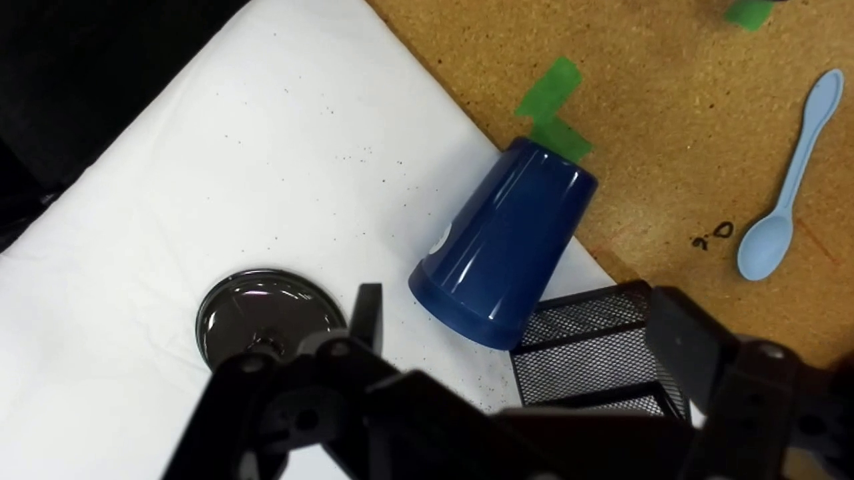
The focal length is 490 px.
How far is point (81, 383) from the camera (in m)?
0.412
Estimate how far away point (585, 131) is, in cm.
33.5
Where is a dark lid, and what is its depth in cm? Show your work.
Pixel: (271, 314)
Edges: (195, 324), (338, 305)
Apparent span = √((338 - 195)² + (324 - 305)²) = 144 px
Real span ≈ 11.0 cm
Distance from the camera = focal length · real span / apparent span = 490 · 11.0 / 144 = 37.4 cm
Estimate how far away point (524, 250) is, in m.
0.290
